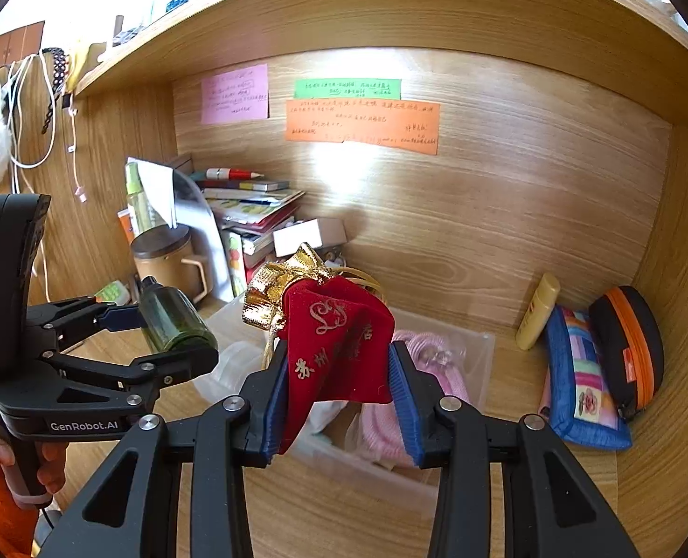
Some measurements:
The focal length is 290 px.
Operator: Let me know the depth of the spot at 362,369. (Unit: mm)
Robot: The spot at 362,369 sits 117 millimeters from the camera.
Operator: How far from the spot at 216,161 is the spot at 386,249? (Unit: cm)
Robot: Going straight from the spot at 386,249 to the spot at 216,161 covers 32.5 centimeters.
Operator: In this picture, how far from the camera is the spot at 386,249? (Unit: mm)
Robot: The spot at 386,249 appears at a camera distance of 396 millimeters.
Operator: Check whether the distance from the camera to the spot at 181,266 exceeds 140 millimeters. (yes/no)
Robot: Yes.
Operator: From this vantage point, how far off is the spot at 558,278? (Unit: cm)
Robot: The camera is separated from the spot at 558,278 by 30.4 centimeters.
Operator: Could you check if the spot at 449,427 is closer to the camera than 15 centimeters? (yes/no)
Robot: Yes.
